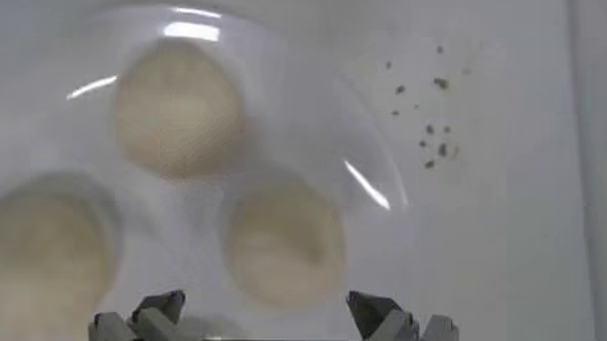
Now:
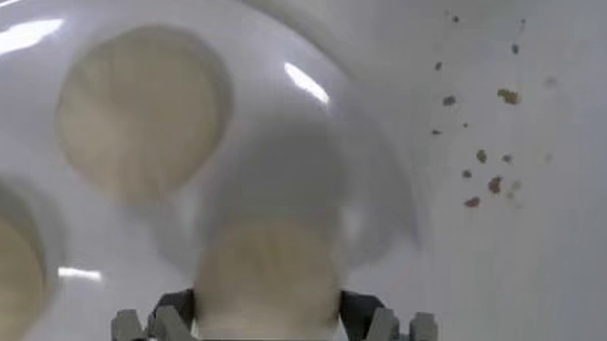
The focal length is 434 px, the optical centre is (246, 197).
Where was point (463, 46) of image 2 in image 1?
[405, 48]
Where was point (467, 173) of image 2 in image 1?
[422, 143]
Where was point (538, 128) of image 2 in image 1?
[466, 106]
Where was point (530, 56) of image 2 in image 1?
[452, 53]
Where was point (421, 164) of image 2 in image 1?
[387, 139]
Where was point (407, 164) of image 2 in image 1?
[378, 139]
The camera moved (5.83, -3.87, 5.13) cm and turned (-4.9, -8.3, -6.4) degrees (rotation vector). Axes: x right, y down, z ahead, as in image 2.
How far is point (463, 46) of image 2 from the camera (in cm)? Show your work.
Same point in image 1: (405, 48)
Lens distortion: small
With the camera's turn undone = (405, 48) rotated by (4.9, 8.3, 6.4) degrees = (508, 17)
Disparity in x = 508 - 463 = 45 px
Pixels from centre = 508 - 246 = 262 px
Depth = (focal length · move right - pixels from centre · move ahead) / disparity = (434 · 5.83 - 262 · 5.13) / 45 = (2530.22 - 1344.06) / 45 = 1186.16 / 45 = 26.4 cm
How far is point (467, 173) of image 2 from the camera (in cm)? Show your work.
Same point in image 1: (422, 143)
Lens distortion: small
With the camera's turn undone = (422, 143) rotated by (4.9, 8.3, 6.4) degrees = (511, 125)
Disparity in y = 125 - 173 = -48 px
Pixels from centre = 125 - 197 = -72 px
Depth = (focal length · move down - pixels from centre · move ahead) / disparity = (434 · (-3.87) - (-72) · 5.13) / (-48) = (-1679.58 - (-369.36)) / (-48) = -1310.22 / (-48) = 27.3 cm
